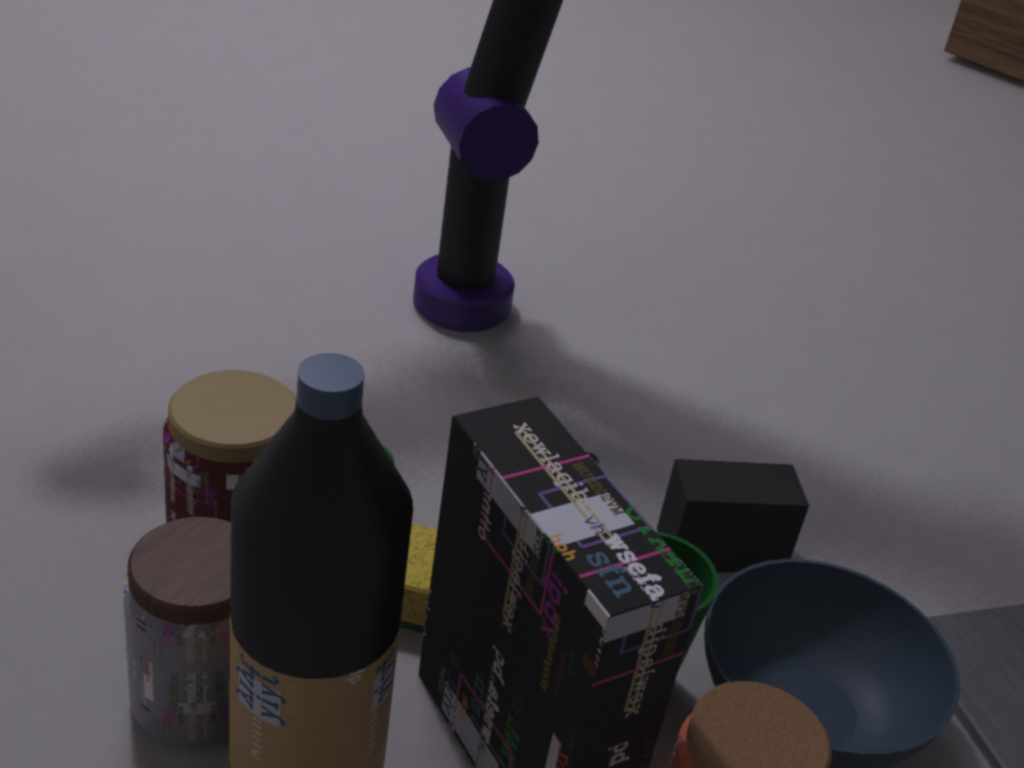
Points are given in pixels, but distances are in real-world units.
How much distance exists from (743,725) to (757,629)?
232mm

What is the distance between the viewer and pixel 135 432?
101.2cm

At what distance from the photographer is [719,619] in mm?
873

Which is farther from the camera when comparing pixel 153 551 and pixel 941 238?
pixel 941 238

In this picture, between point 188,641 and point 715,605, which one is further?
point 715,605

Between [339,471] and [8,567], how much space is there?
0.402 m

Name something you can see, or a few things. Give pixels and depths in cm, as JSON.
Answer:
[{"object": "bowl", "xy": [837, 655], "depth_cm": 90.1}, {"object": "box", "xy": [548, 601], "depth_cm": 66.6}]

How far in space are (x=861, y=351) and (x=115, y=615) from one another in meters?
0.741

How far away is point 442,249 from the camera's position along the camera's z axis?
3.843 ft

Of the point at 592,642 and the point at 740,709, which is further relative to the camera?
the point at 740,709

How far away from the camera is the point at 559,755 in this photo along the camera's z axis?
2.263 feet

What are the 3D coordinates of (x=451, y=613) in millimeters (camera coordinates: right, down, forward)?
(-37, 139, 781)

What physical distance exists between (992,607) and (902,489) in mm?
136

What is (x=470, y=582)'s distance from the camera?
2.453ft

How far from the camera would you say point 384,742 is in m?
0.719

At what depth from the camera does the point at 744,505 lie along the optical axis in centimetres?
93.2

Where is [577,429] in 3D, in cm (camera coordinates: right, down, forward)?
(5.5, 3.8, 109.0)

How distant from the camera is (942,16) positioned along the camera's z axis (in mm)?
2126
